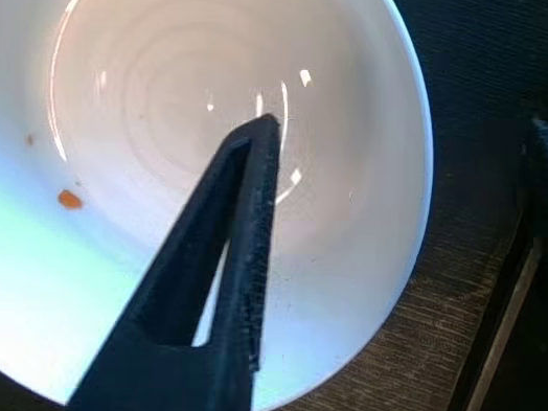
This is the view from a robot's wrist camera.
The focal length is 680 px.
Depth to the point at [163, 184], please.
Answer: 170 millimeters.
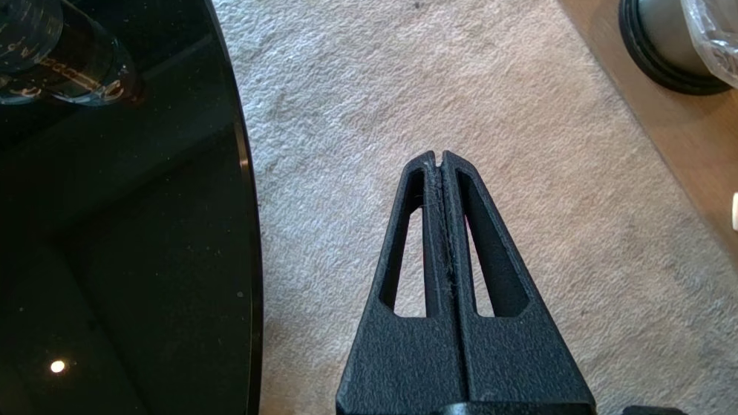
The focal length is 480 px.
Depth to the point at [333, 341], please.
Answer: 652 millimeters.
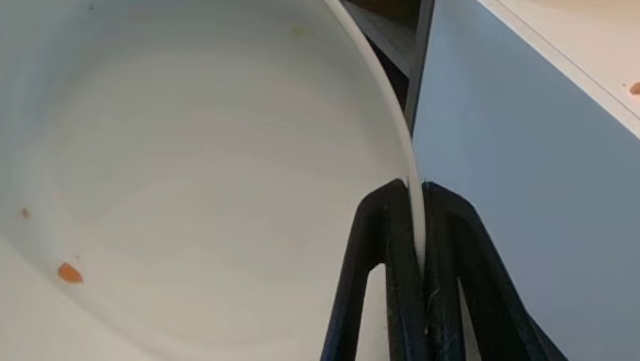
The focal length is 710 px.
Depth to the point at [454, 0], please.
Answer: 737 millimeters.
